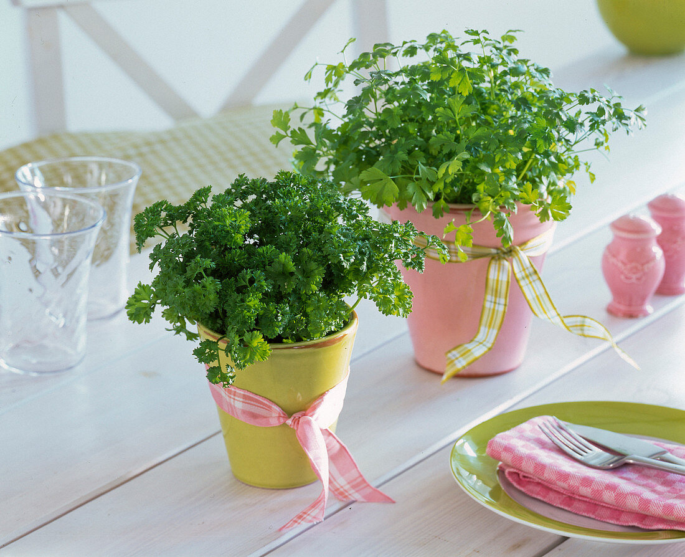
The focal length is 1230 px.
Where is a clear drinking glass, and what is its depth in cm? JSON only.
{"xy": [115, 227], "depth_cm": 115.2}
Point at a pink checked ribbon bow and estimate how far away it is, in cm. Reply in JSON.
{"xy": [311, 442], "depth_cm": 89.4}
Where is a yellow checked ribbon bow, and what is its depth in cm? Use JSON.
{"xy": [502, 298], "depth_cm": 103.1}
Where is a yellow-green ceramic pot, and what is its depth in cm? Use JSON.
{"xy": [292, 397], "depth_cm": 89.4}
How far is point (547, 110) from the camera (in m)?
0.970
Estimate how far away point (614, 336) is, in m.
1.154
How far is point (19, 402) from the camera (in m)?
1.045
